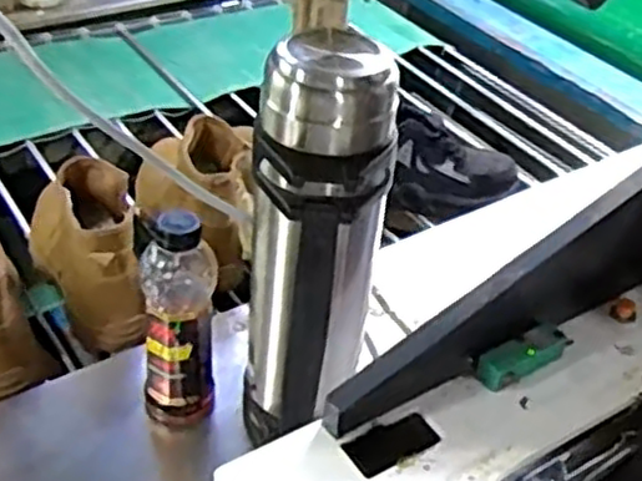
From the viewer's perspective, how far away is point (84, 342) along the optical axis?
0.893 meters

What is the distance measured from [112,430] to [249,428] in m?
0.130

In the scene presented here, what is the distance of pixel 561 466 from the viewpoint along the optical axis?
63.3 cm

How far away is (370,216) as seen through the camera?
0.670m

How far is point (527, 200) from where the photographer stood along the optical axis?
1144 millimetres

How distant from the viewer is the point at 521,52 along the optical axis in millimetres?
1545

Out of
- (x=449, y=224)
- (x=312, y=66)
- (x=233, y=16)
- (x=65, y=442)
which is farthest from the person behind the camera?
(x=233, y=16)

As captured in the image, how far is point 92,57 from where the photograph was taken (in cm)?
135.3

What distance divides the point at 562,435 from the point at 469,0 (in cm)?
119.9

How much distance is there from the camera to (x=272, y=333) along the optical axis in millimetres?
732

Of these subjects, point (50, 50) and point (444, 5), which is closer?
point (50, 50)

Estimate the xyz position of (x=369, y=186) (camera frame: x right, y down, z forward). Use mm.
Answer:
(36, -40, 623)

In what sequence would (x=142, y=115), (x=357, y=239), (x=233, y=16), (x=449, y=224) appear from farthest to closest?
1. (x=233, y=16)
2. (x=142, y=115)
3. (x=449, y=224)
4. (x=357, y=239)

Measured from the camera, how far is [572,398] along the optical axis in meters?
0.699

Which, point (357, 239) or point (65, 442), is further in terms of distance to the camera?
point (65, 442)

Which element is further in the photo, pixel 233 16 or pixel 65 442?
pixel 233 16

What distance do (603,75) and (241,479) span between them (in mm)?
1078

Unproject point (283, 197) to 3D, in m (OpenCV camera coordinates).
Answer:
(-0.027, -0.031, 0.604)

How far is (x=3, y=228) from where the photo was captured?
4.763ft

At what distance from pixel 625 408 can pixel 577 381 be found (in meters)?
0.043

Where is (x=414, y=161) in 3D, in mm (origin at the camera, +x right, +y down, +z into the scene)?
(125, -106, 1122)

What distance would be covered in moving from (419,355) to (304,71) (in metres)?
0.235

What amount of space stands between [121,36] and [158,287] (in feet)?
2.733
